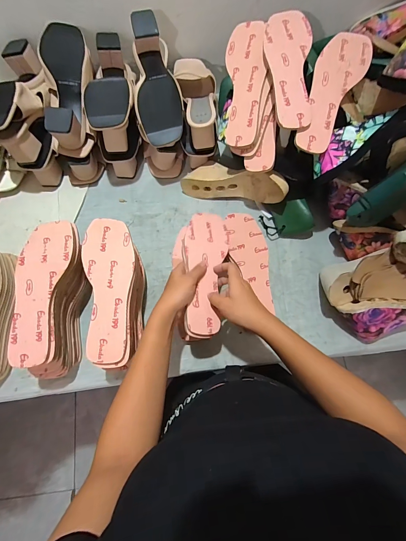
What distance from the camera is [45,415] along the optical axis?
1.184 m

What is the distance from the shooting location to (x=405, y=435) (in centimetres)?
29.7

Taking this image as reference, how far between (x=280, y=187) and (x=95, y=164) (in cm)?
42.4

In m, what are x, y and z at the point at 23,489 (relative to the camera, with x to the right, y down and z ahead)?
(-0.749, 0.916, 1.152)

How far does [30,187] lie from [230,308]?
0.562 meters

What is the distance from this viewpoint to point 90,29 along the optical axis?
56.1cm

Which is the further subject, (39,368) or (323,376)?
(39,368)

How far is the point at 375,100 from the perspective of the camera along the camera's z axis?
52.0cm

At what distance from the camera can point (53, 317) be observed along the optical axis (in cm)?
44.7

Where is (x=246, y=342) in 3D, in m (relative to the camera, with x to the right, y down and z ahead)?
(0.086, 0.143, 0.543)

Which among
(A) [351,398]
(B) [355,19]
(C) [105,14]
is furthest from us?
(B) [355,19]

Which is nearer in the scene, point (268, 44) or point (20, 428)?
point (268, 44)

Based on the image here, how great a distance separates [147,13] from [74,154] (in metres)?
0.299

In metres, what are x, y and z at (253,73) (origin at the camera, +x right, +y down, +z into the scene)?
(0.092, -0.364, 0.510)

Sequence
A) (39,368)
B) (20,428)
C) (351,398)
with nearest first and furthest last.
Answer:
(351,398) → (39,368) → (20,428)

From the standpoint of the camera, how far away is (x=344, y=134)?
18.80 inches

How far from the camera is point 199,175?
0.604 meters

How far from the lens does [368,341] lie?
52.9cm

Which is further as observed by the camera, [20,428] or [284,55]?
[20,428]

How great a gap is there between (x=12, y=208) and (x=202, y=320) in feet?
1.709

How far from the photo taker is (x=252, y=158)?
1.734 ft

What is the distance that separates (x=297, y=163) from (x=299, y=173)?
2.1 cm

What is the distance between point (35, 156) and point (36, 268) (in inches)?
10.38
